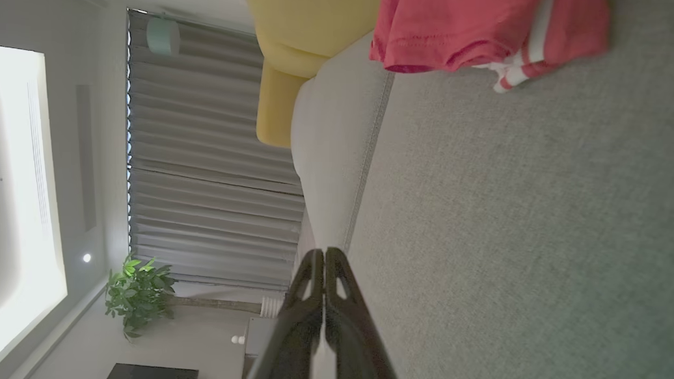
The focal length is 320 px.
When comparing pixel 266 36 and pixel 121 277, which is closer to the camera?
pixel 266 36

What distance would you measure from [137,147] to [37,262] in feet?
4.818

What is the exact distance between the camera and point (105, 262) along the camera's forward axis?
3.689 metres

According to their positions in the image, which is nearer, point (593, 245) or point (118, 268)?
point (593, 245)

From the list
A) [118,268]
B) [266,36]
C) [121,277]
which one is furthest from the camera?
[118,268]

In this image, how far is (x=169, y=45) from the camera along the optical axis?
9.179 ft

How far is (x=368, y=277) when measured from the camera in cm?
31.5

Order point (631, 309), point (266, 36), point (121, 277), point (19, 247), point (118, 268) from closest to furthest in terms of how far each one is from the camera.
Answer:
point (631, 309)
point (266, 36)
point (19, 247)
point (121, 277)
point (118, 268)

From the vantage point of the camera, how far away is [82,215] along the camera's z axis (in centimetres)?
318.7

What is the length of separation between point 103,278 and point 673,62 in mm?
4792

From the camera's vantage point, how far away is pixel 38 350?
97.92 inches

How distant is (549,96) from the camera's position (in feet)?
0.513

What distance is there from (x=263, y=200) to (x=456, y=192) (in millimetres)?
3714

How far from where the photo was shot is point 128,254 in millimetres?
3675

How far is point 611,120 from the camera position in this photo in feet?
0.414

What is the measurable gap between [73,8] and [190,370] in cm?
323.0

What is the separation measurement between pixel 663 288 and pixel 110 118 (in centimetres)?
408.6

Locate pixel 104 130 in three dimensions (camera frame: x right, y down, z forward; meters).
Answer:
(-2.426, -0.616, 3.299)

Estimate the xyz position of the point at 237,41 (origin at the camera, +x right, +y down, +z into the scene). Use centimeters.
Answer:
(-99.1, -146.1, 334.7)

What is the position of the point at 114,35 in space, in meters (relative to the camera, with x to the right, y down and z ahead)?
(-2.122, -1.474, 3.115)

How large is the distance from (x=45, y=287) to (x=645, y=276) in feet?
13.434

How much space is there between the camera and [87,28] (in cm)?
292.3
